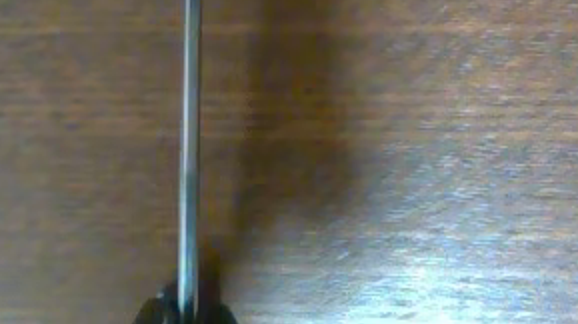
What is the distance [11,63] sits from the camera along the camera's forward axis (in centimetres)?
8.8

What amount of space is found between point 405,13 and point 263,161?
0.03 meters

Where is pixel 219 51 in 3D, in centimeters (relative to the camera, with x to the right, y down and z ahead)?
(-1.0, -1.6, 9.1)

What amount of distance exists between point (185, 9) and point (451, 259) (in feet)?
0.17

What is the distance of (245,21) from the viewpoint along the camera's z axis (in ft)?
0.29

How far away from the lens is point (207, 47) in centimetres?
9.0

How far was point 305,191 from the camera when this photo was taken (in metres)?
0.10

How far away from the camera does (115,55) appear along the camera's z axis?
0.09 metres

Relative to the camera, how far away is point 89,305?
0.325 feet

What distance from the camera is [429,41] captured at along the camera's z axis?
93 mm

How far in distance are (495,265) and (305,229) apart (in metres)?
0.03

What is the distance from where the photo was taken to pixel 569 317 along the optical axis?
10.5 centimetres

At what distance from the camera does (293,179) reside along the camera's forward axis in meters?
0.10

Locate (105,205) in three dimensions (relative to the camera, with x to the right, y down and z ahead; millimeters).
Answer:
(-27, 7, 95)

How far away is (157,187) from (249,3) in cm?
3.0

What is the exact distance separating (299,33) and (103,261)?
0.04 metres

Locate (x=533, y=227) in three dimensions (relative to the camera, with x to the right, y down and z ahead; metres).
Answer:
(0.034, 0.009, 0.101)

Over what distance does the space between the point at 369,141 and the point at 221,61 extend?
2.4cm
